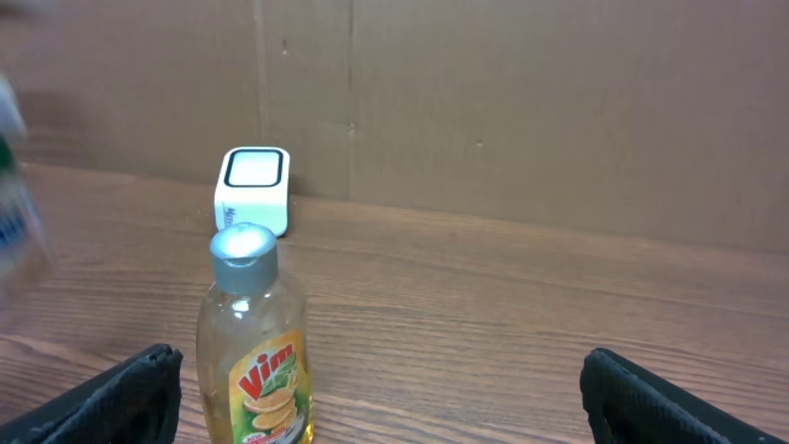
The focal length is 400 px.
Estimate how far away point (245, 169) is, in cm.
53.7
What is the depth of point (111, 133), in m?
0.694
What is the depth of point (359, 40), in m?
0.555
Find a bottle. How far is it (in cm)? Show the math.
Location: (253, 369)
Opposite edges: (197, 333), (305, 333)
Size in pixels = 305 - 197 = 108 px
Physical size: about 5.5 cm
Distance from the camera = focal length * physical size / size in pixels = 400 * 5.5 / 108 = 20.4 cm
